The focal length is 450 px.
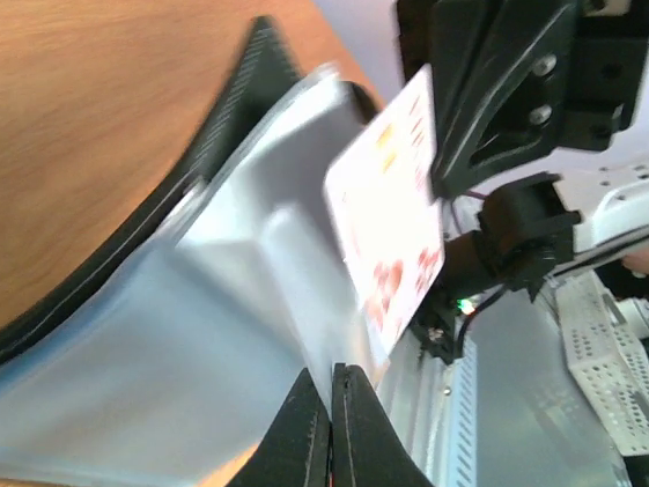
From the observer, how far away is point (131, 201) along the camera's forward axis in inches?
9.49

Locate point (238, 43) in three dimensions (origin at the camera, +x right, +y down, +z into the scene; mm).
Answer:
(-78, -183, 408)

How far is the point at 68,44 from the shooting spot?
0.839 ft

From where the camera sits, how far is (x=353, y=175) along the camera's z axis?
10.1 centimetres

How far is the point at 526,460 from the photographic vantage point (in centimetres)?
46.4

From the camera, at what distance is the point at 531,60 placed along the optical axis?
152 millimetres

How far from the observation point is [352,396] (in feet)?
0.257

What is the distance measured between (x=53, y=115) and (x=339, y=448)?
23.5 cm

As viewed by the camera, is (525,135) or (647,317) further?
(647,317)

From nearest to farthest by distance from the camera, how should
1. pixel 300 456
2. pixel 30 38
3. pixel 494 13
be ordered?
pixel 300 456, pixel 494 13, pixel 30 38

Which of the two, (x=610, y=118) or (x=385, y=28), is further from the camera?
(x=385, y=28)

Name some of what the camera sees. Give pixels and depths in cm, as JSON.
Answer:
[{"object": "whitish card", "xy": [388, 229], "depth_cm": 12.1}]

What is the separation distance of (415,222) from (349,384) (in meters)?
0.069

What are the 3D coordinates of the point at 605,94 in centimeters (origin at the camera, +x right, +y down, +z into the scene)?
(11.1, -5.9, 17.5)

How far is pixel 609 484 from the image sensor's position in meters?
0.630

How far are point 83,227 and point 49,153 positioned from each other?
41 millimetres

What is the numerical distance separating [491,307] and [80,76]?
1.727ft

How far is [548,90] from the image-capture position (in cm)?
16.8
